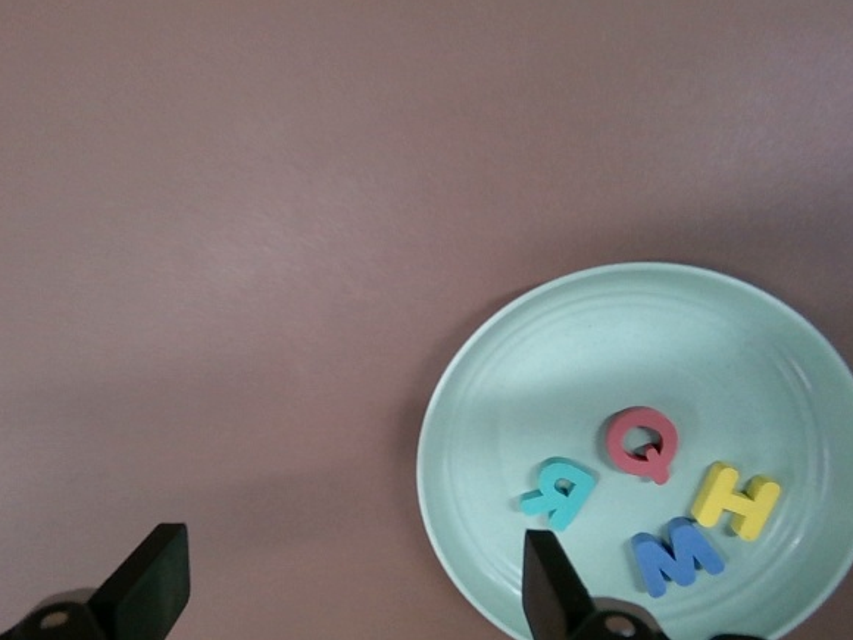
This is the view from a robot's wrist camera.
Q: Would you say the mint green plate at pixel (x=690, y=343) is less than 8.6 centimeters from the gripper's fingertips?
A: no
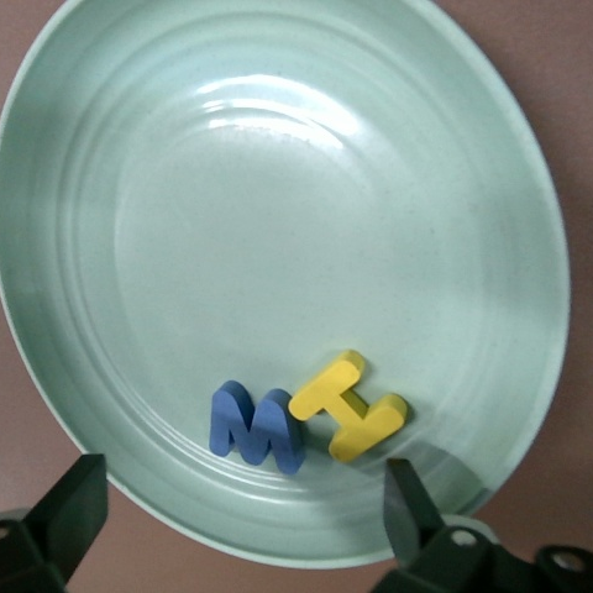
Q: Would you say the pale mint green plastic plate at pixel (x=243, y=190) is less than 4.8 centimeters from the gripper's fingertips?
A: no
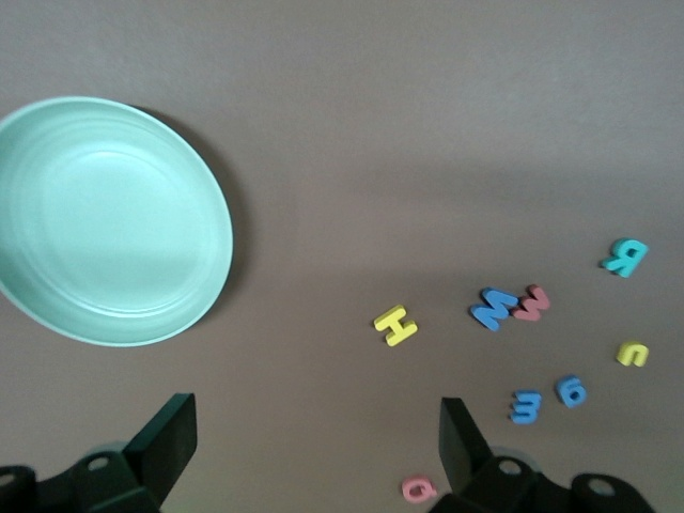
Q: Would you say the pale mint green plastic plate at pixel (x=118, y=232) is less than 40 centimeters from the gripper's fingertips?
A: yes
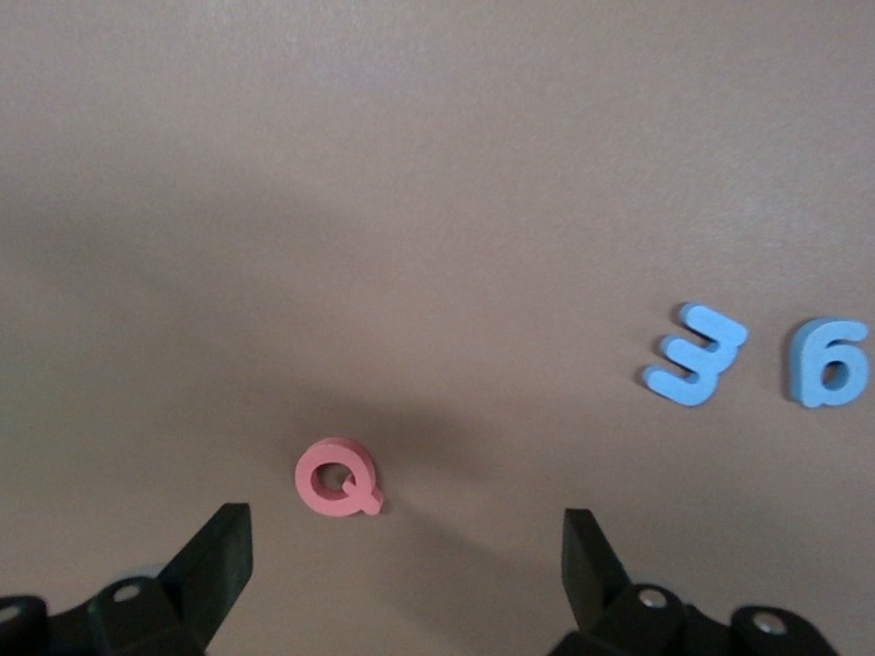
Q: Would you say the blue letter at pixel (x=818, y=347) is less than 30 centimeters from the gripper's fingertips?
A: yes
